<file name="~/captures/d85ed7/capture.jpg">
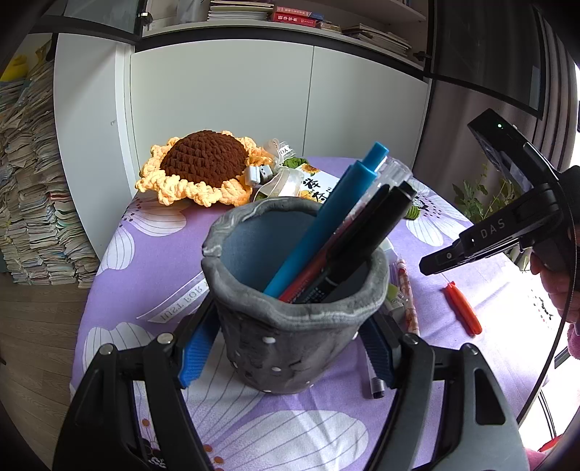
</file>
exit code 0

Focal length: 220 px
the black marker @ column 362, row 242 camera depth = 7.7 cm
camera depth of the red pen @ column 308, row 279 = 9.2 cm
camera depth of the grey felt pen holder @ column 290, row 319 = 5.7 cm
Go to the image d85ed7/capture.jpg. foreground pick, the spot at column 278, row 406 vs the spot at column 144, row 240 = the spot at column 278, row 406
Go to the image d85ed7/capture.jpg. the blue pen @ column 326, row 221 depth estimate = 8.6 cm
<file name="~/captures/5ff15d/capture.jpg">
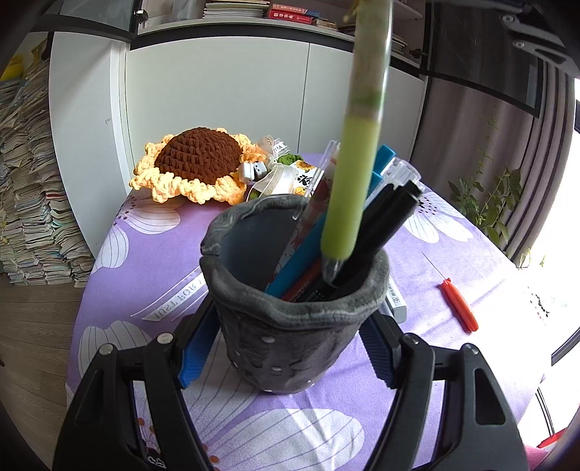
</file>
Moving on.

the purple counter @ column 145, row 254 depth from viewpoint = 19.8 cm
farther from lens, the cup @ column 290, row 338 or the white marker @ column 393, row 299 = the white marker
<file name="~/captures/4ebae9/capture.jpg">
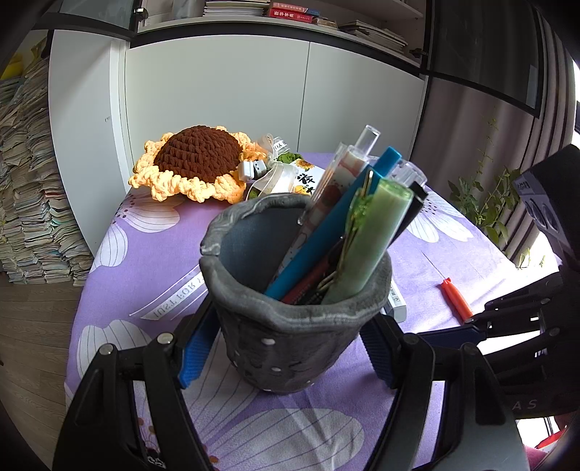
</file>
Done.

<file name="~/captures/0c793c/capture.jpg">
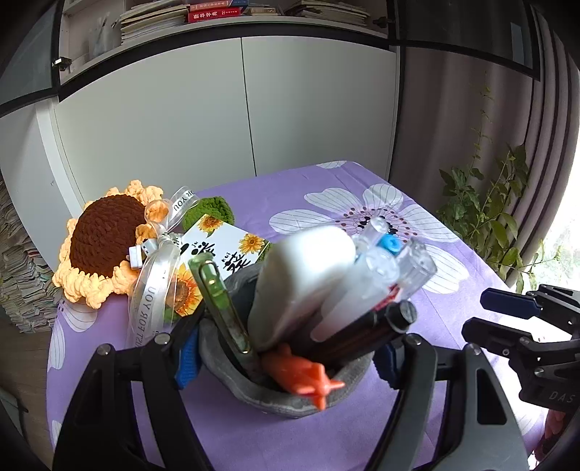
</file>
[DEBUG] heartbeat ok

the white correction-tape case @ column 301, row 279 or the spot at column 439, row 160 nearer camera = the white correction-tape case @ column 301, row 279
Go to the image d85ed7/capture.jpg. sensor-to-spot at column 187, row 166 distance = 25.0 cm
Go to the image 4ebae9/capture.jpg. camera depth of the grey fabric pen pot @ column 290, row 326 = 5.5 cm
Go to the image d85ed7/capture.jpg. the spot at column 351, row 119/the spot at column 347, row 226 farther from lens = the spot at column 351, row 119
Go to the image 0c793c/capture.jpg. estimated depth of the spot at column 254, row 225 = 29.3 cm
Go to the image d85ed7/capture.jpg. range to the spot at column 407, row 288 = 18.5 cm
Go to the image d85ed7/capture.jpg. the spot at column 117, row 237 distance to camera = 21.4 cm
